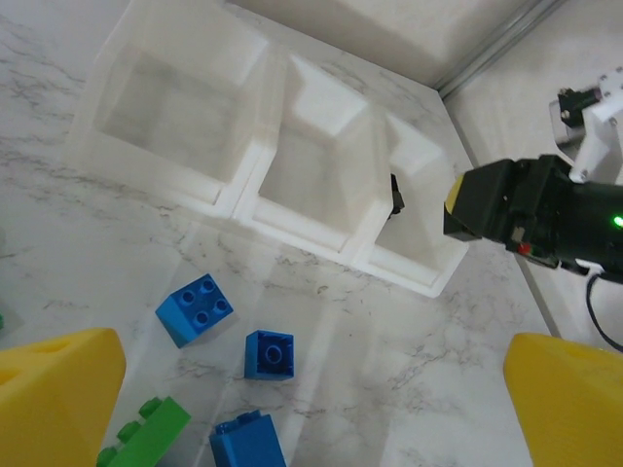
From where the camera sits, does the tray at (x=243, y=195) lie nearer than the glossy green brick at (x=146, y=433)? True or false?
false

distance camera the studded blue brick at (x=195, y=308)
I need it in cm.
approx. 24.5 cm

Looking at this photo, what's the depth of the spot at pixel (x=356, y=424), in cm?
approx. 31.8 cm

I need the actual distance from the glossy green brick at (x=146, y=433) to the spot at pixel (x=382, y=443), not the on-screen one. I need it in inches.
approx. 8.0 in

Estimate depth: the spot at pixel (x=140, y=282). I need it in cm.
approx. 27.1 cm

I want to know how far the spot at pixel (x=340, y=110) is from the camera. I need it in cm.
approx. 42.0 cm

